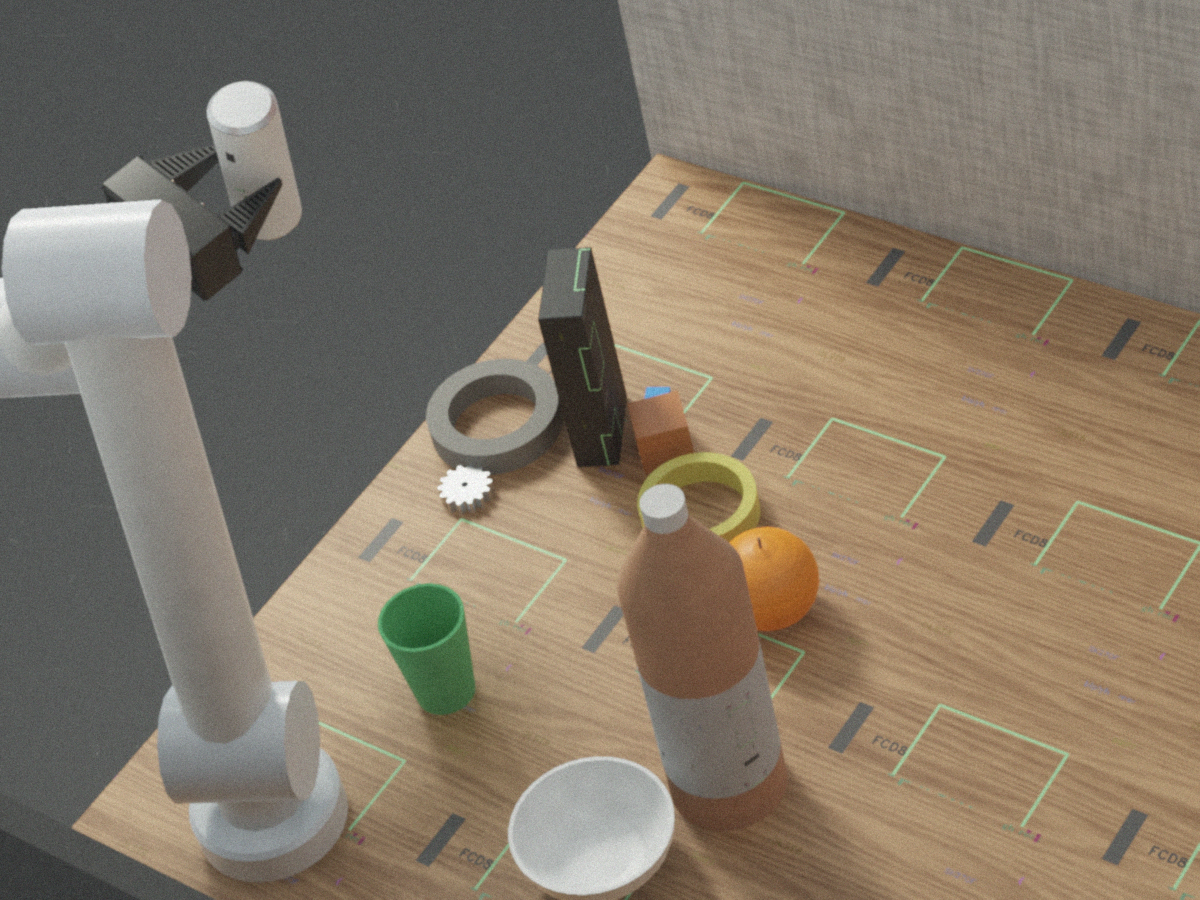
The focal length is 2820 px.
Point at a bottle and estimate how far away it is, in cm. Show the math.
Pixel: (701, 667)
Endpoints: (638, 670), (759, 644)
Span in pixels = √((759 - 638)² + (670 - 644)²) = 124 px
Real span ≈ 8.6 cm
Depth = focal length × real span / span in pixels = 2820 × 8.6 / 124 = 195.6 cm
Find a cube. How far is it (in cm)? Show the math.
Pixel: (660, 429)
Endpoints: (652, 397), (669, 460)
Span in pixels = √((669 - 652)² + (460 - 397)²) = 65 px
Real span ≈ 5.4 cm
Depth = focal length × real span / span in pixels = 2820 × 5.4 / 65 = 234.3 cm
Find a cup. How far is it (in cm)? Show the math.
Pixel: (430, 645)
Endpoints: (405, 589), (468, 702)
Span in pixels = √((468 - 405)² + (702 - 589)²) = 129 px
Real span ≈ 10.2 cm
Depth = focal length × real span / span in pixels = 2820 × 10.2 / 129 = 223.0 cm
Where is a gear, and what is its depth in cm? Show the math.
Pixel: (466, 489)
Endpoints: (440, 497), (491, 482)
Span in pixels = √((491 - 440)² + (497 - 482)²) = 53 px
Real span ≈ 4.4 cm
Depth = focal length × real span / span in pixels = 2820 × 4.4 / 53 = 234.1 cm
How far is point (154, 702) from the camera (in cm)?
336.2
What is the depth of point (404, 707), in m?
2.19
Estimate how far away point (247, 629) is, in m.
2.00
